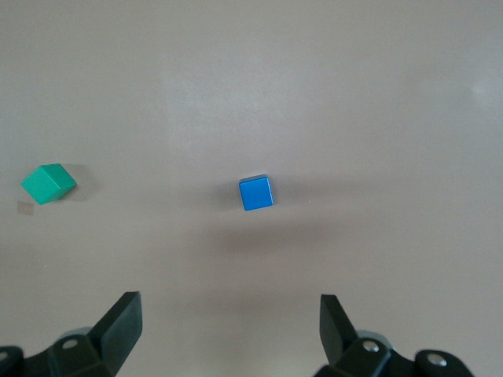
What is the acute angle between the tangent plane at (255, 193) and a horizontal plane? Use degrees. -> 1°
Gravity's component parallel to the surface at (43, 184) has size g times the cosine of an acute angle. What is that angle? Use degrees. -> 89°
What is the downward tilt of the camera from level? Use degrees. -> 81°
